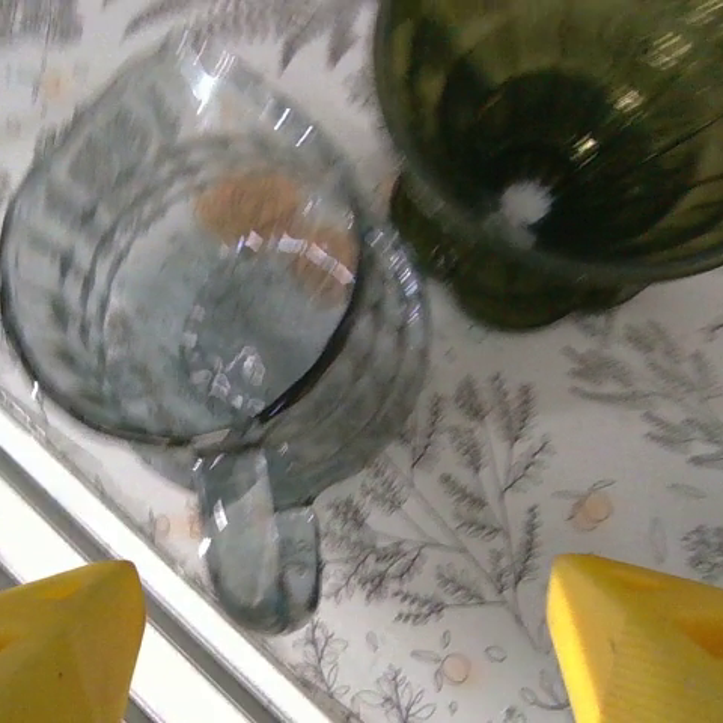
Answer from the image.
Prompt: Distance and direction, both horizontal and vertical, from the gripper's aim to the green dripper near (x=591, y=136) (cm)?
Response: 8 cm right; 6 cm up.

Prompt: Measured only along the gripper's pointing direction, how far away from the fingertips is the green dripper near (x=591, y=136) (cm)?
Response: 13 cm.

